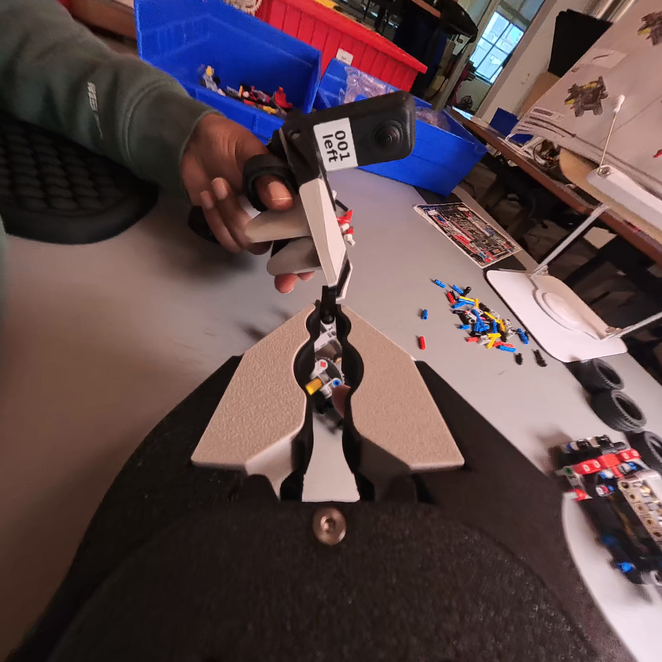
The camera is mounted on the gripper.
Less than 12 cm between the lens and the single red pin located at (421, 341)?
No
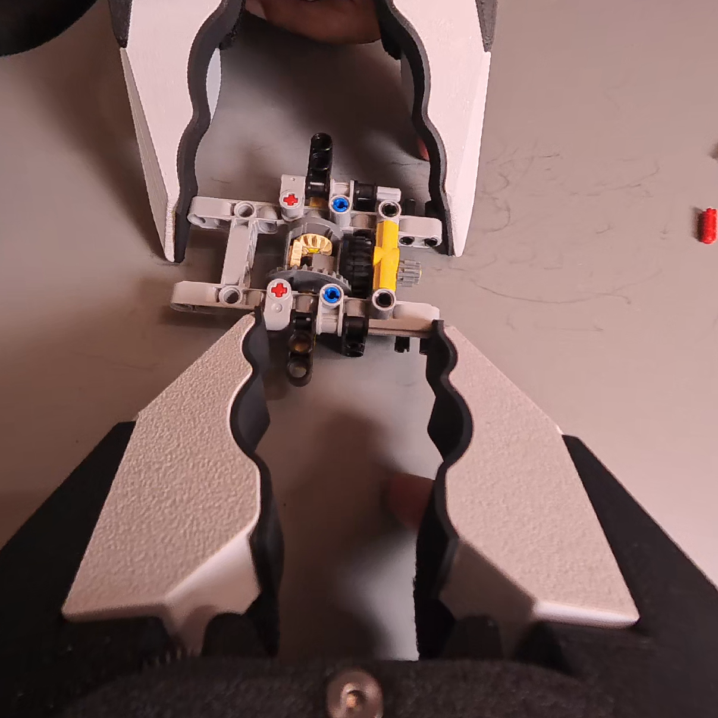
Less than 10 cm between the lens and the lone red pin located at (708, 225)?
No
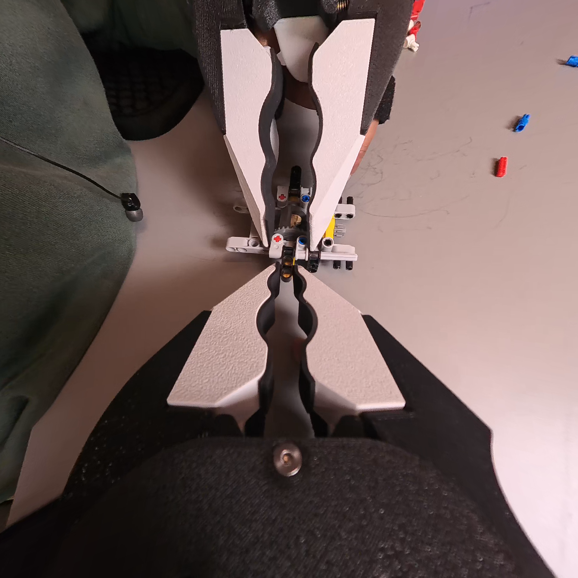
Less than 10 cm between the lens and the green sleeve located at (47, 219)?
No
